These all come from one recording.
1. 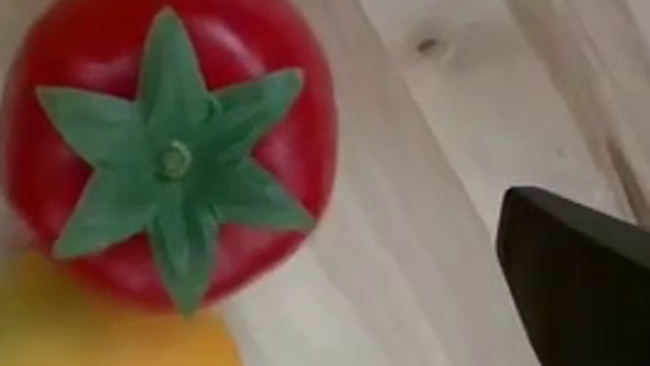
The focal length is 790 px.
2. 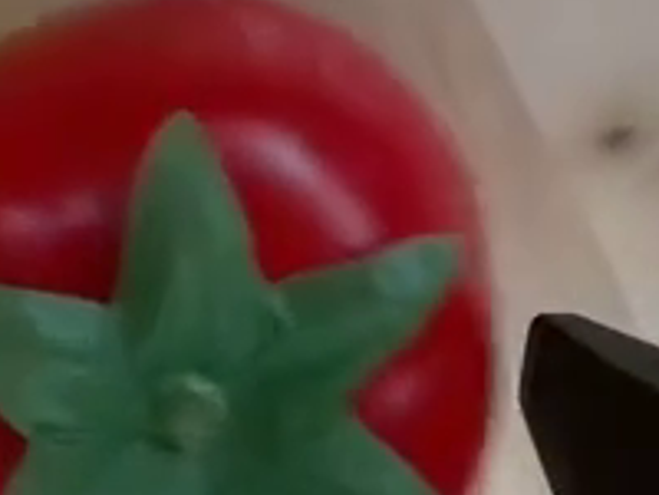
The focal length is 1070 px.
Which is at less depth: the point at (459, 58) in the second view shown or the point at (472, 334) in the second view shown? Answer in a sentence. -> The point at (472, 334) in the second view shown is closest.
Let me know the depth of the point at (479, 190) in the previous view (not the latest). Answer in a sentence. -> That's 230 millimeters.
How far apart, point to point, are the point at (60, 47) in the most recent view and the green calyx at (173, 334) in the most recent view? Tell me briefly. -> Straight line: 30 millimeters.
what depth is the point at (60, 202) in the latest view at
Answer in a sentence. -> It's roughly 93 millimeters from the lens.
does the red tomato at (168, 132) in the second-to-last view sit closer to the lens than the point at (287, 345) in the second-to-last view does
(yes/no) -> Yes
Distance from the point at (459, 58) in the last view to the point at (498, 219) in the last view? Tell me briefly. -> Straight line: 26 millimeters.
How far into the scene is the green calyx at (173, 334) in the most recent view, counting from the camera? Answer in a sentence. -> The green calyx at (173, 334) in the most recent view sits about 90 millimeters away.
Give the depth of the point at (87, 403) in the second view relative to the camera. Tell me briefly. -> 90 millimeters.
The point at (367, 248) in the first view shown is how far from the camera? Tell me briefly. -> 230 millimeters, roughly.
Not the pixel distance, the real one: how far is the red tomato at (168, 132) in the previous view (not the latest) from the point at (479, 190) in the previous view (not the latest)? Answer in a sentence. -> I'd say 115 millimeters.
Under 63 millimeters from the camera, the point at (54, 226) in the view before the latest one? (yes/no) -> No
